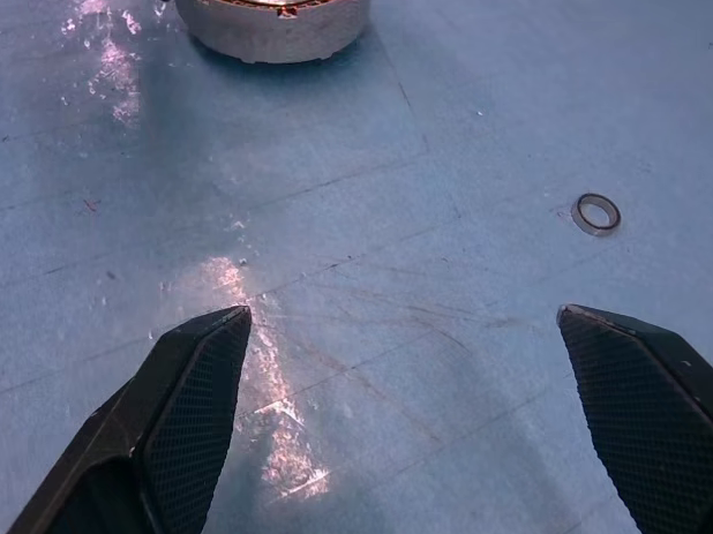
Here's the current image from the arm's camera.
the surface at <390, 411> to the housing located at <274, 27> dist (metres):
0.168
the surface at <483, 270> or the surface at <390, 411> farther away:
surface at <483, 270>
depth to the surface at <24, 480> (metres):
0.123
more remote of the surface at <113, 292> and the housing located at <274, 27>:
housing located at <274, 27>
camera depth of the surface at <485, 45> (metres):
0.255
